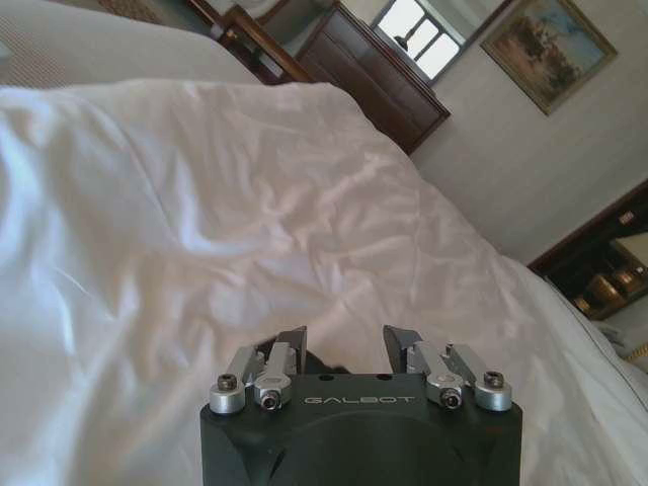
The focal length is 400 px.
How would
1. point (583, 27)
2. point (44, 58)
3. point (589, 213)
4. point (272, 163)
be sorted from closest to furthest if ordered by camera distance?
point (272, 163) → point (44, 58) → point (583, 27) → point (589, 213)

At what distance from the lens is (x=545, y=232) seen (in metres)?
3.607

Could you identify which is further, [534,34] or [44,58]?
[534,34]

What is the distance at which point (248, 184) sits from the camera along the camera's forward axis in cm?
50.3

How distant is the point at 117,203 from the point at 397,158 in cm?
117.0

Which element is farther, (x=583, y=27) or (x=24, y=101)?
(x=583, y=27)

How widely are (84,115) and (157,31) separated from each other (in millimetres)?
1062

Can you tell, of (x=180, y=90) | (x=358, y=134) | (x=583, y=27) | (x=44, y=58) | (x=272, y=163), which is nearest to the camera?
(x=180, y=90)

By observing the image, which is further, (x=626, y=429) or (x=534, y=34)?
(x=534, y=34)

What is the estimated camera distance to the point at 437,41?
317.8cm

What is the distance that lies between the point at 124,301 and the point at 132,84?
0.847 ft

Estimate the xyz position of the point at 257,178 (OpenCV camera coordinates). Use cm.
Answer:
(-9.2, -9.5, 53.4)

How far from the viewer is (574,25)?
2991 millimetres

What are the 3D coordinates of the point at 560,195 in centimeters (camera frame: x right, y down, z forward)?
(204.0, -47.0, 346.7)

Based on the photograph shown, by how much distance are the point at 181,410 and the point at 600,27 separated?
388.6cm

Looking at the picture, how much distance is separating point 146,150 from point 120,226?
79 millimetres

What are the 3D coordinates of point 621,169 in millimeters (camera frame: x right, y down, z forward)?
(2455, -669, 3304)

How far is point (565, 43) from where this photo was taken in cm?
304.1

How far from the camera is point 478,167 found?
11.511 ft

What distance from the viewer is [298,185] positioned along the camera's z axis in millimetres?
628

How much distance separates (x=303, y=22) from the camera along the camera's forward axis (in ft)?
9.856

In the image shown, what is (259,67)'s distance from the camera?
327.6 centimetres

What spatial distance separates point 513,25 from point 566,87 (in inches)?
25.36
